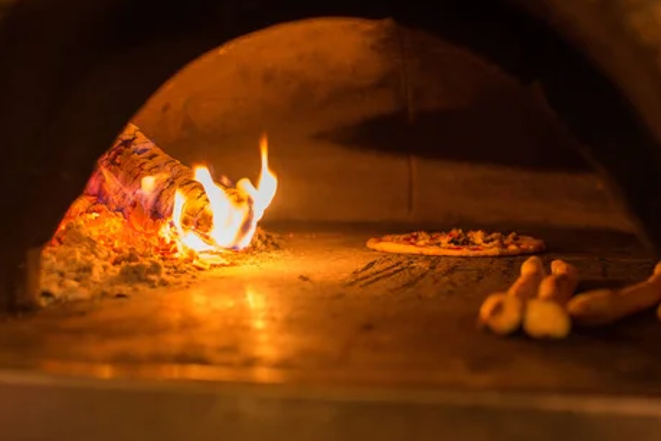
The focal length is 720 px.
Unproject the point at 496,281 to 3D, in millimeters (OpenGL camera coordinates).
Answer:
(413, -152, -1789)

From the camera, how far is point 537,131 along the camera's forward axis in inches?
110

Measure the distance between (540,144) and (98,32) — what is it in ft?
6.32

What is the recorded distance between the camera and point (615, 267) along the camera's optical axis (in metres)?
1.97

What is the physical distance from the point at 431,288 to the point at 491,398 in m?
0.77

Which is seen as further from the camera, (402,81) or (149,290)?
(402,81)

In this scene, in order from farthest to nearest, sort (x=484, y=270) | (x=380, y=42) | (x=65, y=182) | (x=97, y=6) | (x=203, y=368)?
(x=380, y=42) > (x=484, y=270) > (x=65, y=182) > (x=97, y=6) > (x=203, y=368)

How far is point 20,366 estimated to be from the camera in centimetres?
109

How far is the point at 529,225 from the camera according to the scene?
2.89m

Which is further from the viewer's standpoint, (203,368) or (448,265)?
(448,265)

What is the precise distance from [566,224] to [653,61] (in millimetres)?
1989

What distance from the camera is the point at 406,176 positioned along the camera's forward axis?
2966 mm

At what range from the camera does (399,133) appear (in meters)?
2.88

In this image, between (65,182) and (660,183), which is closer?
(660,183)

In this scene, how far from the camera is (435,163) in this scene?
295cm

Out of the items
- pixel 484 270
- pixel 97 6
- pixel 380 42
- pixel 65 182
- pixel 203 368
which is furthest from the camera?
pixel 380 42

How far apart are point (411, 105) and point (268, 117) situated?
570 millimetres

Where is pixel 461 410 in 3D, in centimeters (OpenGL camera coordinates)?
(17, -25, -95)

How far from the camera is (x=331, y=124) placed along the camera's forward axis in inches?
113

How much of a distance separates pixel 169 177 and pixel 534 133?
1417mm

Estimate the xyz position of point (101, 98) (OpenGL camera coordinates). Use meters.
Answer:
(-0.48, 0.25, -1.52)

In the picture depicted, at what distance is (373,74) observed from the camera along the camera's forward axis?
2.66 meters

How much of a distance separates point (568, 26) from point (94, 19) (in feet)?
2.74
